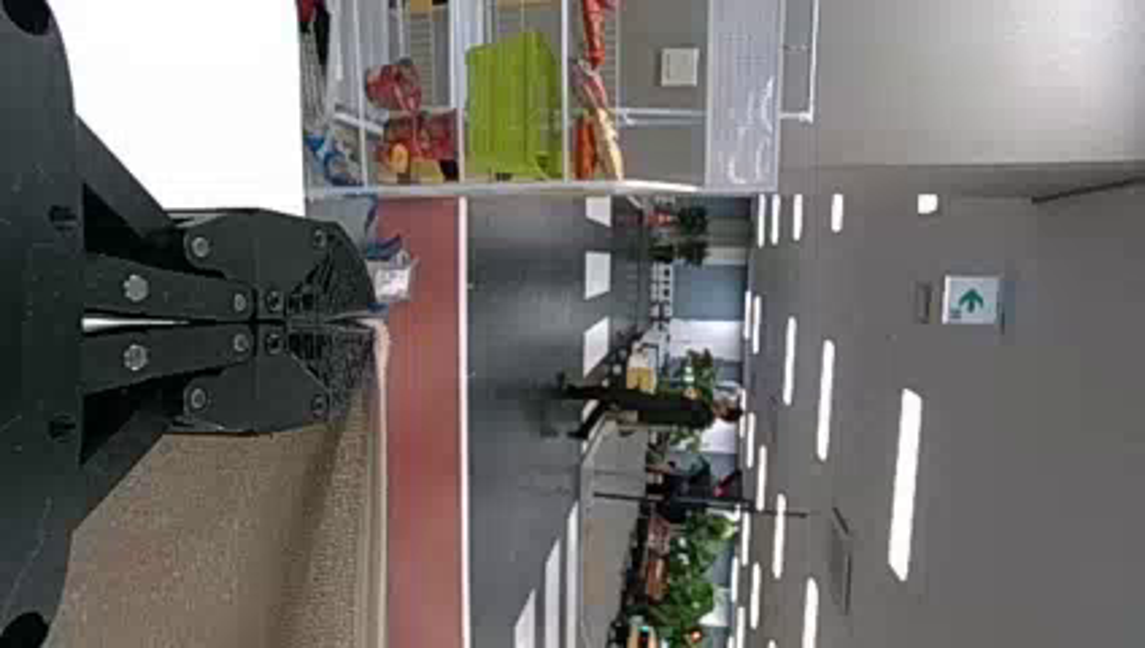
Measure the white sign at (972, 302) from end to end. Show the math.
True span ≈ 21.8 cm
Endpoints: (972, 276), (972, 322)
Span in pixels = 322 − 276 = 46 px
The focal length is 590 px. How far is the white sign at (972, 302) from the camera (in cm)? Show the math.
Depth = focal length × true span ÷ span in pixels = 590 × 21.8 ÷ 46 = 279.6 cm
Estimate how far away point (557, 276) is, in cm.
554.0
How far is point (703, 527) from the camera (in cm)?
1351.3
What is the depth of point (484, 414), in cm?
375.0
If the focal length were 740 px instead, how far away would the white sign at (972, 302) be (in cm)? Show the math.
Depth = focal length × true span ÷ span in pixels = 740 × 21.8 ÷ 46 = 350.7 cm
